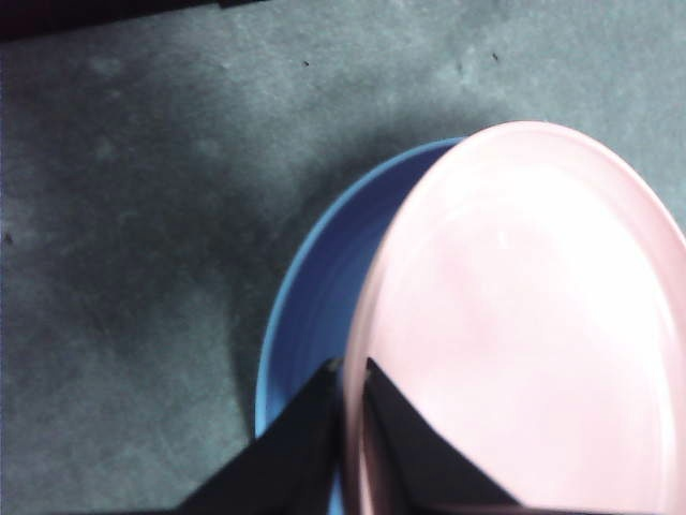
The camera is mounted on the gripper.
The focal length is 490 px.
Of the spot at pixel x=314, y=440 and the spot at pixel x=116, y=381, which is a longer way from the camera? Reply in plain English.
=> The spot at pixel x=116, y=381 is the more distant one.
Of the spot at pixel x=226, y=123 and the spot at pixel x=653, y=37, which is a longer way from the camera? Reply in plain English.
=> The spot at pixel x=653, y=37 is the more distant one.
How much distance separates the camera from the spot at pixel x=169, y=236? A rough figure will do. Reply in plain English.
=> Depth: 7 inches.
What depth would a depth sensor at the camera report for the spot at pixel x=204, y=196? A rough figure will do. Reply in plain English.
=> Roughly 7 inches.
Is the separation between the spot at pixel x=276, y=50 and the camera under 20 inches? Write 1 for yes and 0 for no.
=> 1
